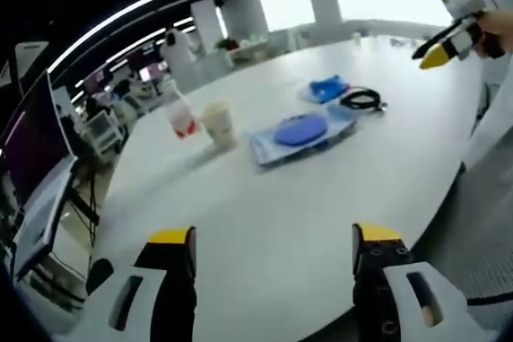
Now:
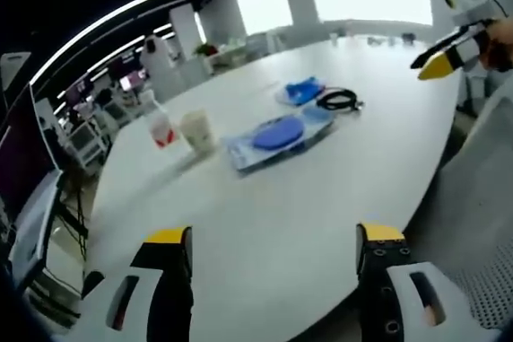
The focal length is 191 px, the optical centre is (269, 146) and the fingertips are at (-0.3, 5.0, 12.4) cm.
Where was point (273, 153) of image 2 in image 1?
[296, 150]
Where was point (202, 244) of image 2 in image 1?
[216, 238]
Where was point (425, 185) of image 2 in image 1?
[444, 191]
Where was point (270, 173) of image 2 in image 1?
[291, 170]
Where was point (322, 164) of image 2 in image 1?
[344, 164]
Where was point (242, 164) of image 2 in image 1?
[264, 159]
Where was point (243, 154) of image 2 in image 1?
[265, 149]
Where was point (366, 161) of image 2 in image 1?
[388, 162]
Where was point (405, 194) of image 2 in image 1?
[425, 199]
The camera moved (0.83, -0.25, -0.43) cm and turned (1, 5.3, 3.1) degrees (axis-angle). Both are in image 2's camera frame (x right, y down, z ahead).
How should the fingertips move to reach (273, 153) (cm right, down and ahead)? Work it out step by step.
Match in image 1: (296, 150)
Lens distortion: small
Without the rotation = (296, 150) rotated by (-1, -5.3, -3.1) degrees = (278, 152)
Shift in x = 278 - 273 = 5 px, too small to triangulate
Depth by eye: about 32.6 cm
Right of the camera: about 0.8 cm
Down from the camera: about 1.3 cm
From the fingertips = (right, down, depth) - fingertips = (0.8, 1.3, 32.6) - (-0.3, 5.0, 12.4) = (1.1, -3.7, 20.2) cm
If I closed now, would that point be between the fingertips? no
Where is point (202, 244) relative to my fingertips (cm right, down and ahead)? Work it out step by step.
Match in image 1: (216, 238)
Lens distortion: too large to triangulate
Depth by eye: about 22.2 cm
Right of the camera: about -9.1 cm
Down from the camera: about 13.3 cm
From the fingertips = (right, down, depth) - fingertips = (-9.1, 13.3, 22.2) - (-0.3, 5.0, 12.4) = (-8.8, 8.3, 9.8) cm
If I closed now, would that point be between the fingertips? no
